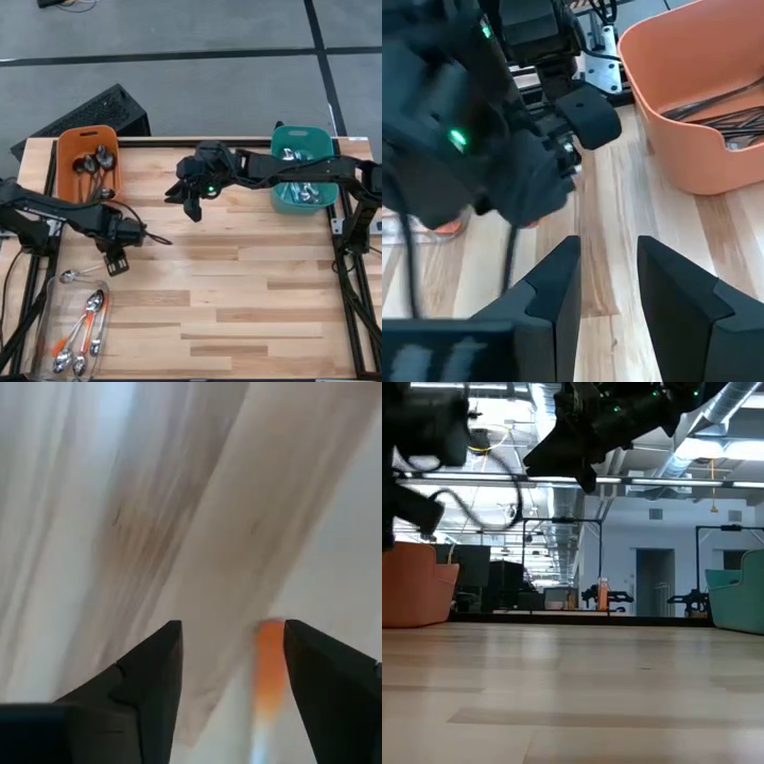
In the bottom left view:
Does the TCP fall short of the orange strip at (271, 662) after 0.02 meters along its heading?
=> Yes.
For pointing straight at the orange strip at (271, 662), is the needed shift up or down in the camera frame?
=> Down.
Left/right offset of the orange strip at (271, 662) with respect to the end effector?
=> 0.021 meters to the right.
